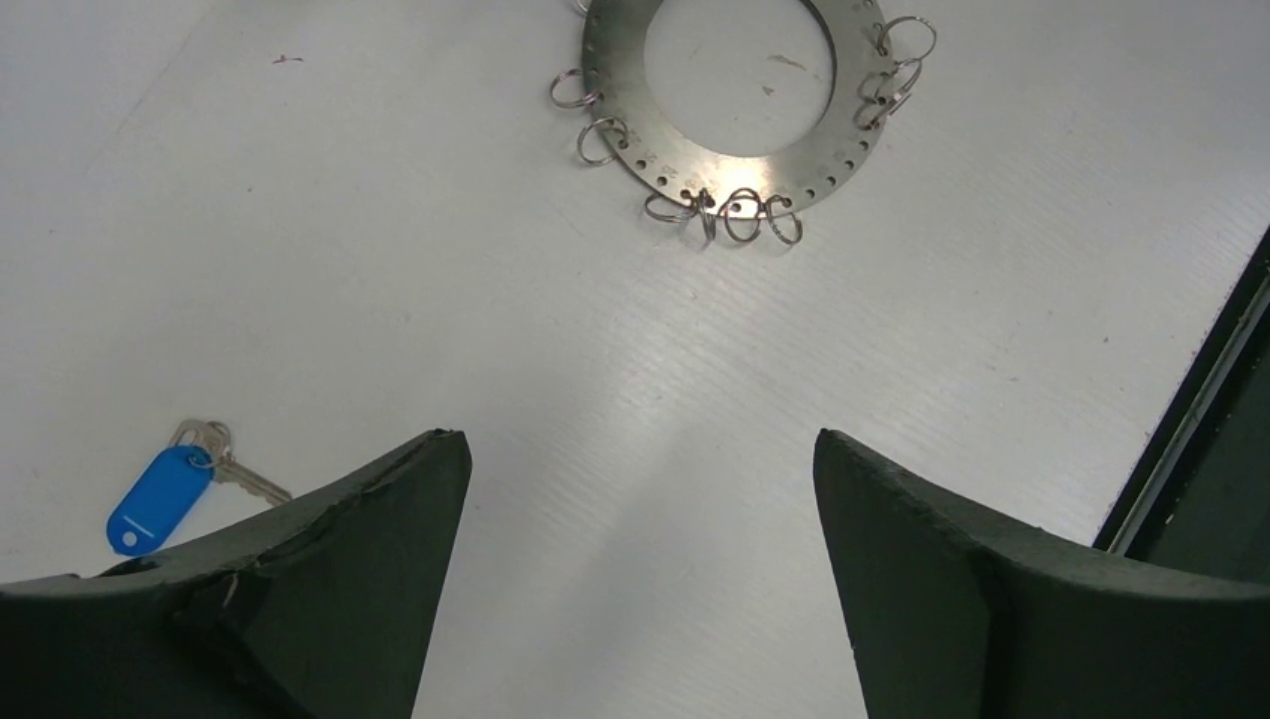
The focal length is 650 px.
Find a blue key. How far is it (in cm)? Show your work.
Position in the image: (169, 487)
Opposite edges: (119, 552), (200, 448)
Size in the image = √((200 - 119)² + (552 - 448)²) = 132 px
Real size ≈ 5.1 cm
Depth = focal length × real size / size in the image = 650 × 5.1 / 132 = 25.1 cm
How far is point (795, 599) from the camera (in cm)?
27.5
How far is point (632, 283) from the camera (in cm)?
27.7
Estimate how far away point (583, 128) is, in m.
0.280
